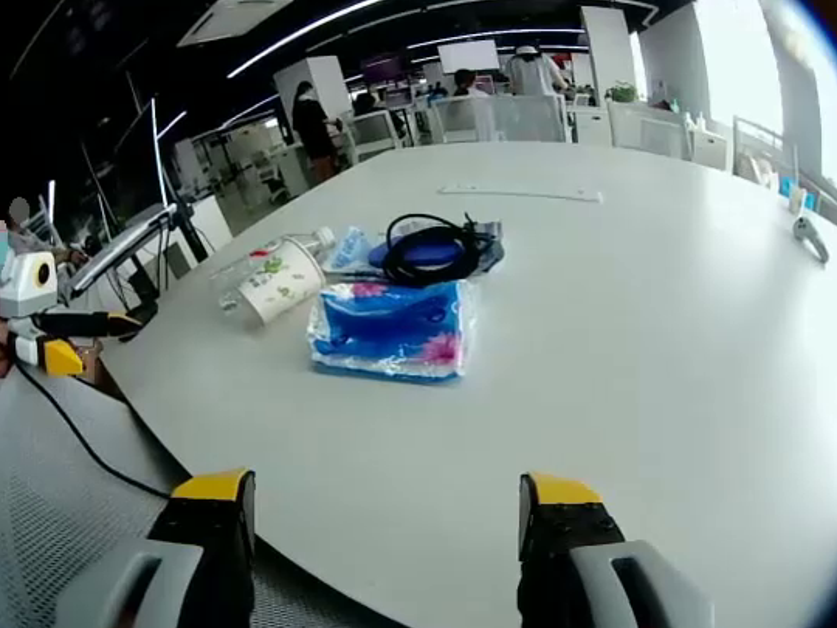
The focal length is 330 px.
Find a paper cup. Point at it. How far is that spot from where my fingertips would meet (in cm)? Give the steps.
Where the fingertips would meet: pixel (408, 468), depth ≈ 12.8 cm
Paper cup: pixel (290, 278), depth ≈ 33.7 cm
Ahead = object depth - fingertip depth = 33.7 - 12.8 = 20.9 cm
Right of the fingertips ≈ -10.8 cm
Down from the fingertips ≈ -11.6 cm
Straight-line distance = √(ahead² + right² + down²) = √(20.9² + (-10.8)² + (-11.6)²) = 26.2 cm
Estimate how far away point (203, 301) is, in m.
0.468
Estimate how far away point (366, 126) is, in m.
2.619
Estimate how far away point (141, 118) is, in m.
0.426
